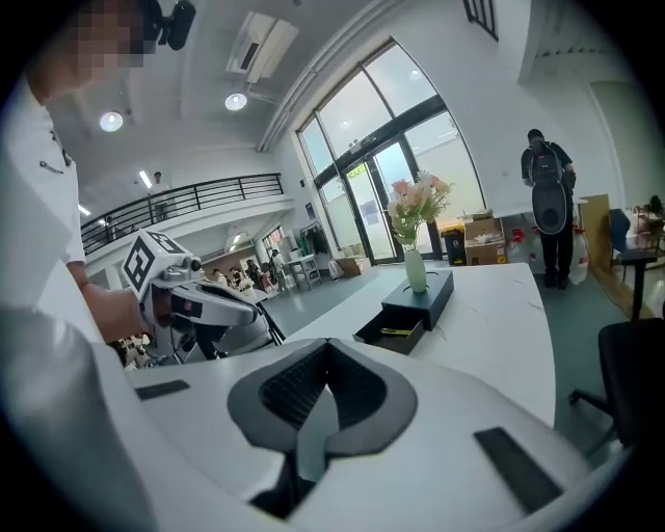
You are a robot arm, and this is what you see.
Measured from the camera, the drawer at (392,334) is 38 centimeters away.
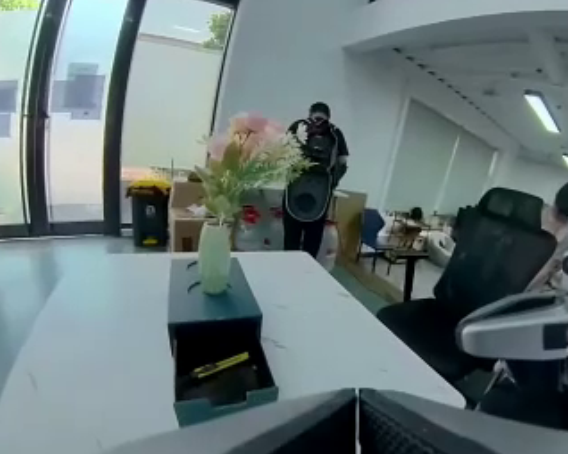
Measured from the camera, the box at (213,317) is 43 centimeters away.
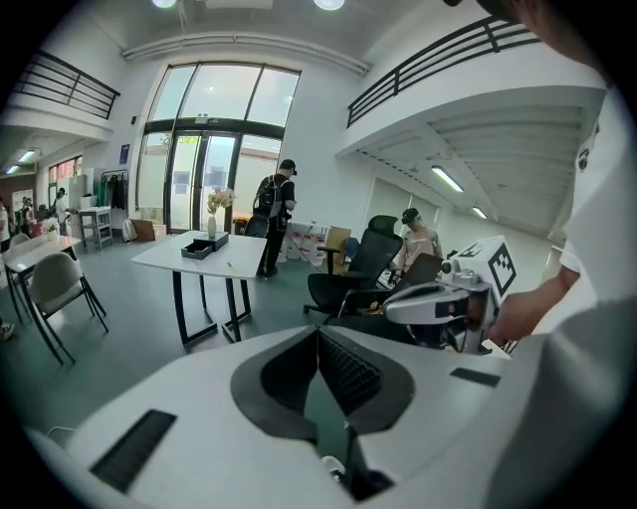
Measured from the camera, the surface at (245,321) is 127 centimeters away.
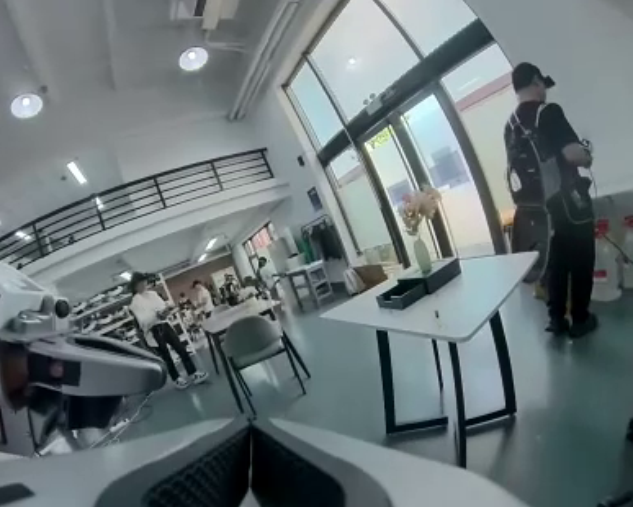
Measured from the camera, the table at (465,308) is 69 centimeters away.
